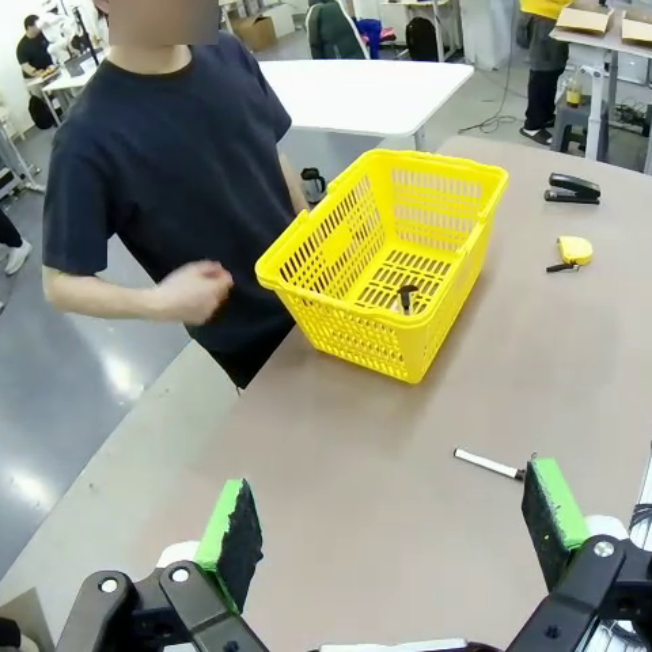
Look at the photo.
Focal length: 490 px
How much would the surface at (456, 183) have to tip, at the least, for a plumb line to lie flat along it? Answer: about 5°
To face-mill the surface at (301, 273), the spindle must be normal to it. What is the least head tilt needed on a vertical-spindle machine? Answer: about 78°
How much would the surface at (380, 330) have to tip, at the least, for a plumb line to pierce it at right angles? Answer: about 75°
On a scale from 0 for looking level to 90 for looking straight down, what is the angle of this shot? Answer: about 47°
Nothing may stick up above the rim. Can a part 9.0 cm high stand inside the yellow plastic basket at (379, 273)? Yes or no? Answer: yes
